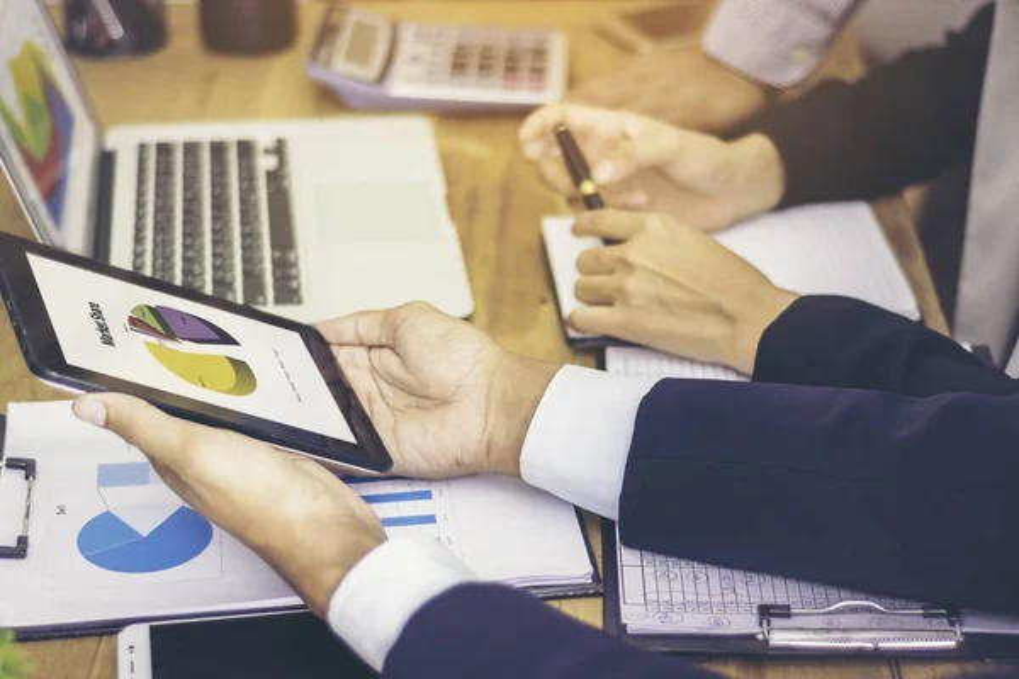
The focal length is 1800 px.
1. What is the true length of the metal clipboard clip at pixel (858, 634), not its size in pixels, in mm?
111 millimeters.
2. which of the notepad at pixel (780, 257) and the dark blue suit sleeve at pixel (866, 353) does the camera see from farther away
The notepad.
3. From where this photo was taken, how far away is the laptop keyboard, in mm?
1248 millimeters.
